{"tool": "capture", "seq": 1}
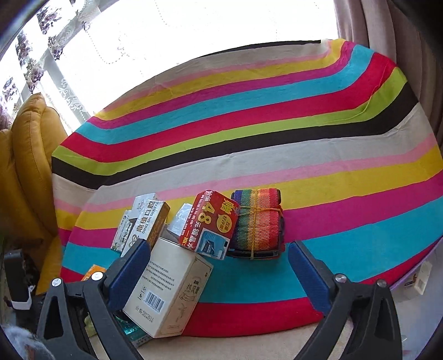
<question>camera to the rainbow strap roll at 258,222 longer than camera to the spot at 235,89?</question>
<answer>no</answer>
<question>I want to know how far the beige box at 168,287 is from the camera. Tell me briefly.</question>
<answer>Maybe 0.131 m.</answer>
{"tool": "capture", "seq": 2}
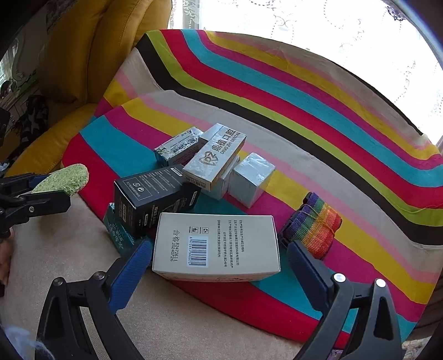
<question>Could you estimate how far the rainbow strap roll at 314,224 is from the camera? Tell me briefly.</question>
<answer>It's roughly 0.158 m from the lens.</answer>
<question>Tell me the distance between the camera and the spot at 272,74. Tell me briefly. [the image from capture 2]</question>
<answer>That's 0.377 m.</answer>
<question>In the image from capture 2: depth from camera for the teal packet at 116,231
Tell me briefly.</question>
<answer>Close to 0.139 m.</answer>
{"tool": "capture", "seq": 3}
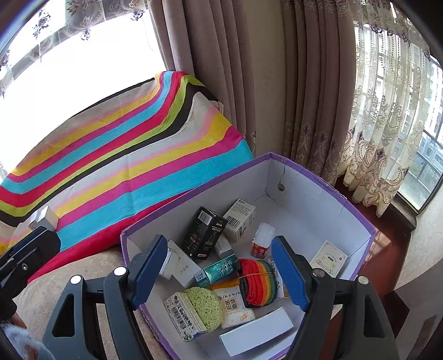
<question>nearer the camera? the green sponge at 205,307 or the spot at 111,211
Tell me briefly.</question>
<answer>The nearer one is the green sponge at 205,307.</answer>
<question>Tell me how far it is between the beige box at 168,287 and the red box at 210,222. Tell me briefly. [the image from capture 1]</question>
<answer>I get 0.073 m.</answer>
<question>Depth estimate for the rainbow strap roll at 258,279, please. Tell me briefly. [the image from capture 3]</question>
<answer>The rainbow strap roll at 258,279 sits about 0.216 m away.</answer>
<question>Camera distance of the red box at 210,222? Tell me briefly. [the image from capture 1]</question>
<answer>I'd estimate 0.150 m.</answer>
